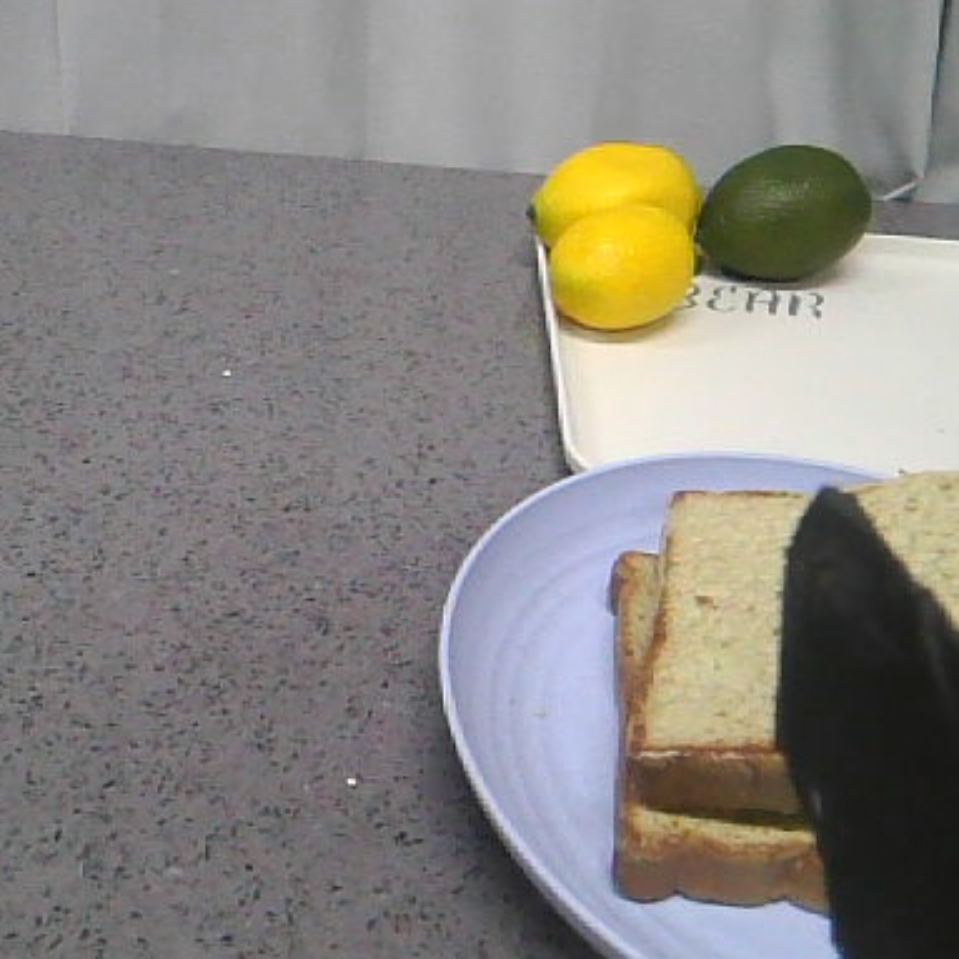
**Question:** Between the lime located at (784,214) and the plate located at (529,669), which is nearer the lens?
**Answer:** The plate.

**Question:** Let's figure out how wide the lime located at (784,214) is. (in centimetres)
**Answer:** Around 8.2 cm.

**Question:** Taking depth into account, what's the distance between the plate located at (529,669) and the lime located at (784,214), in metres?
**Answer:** Around 0.323 m.

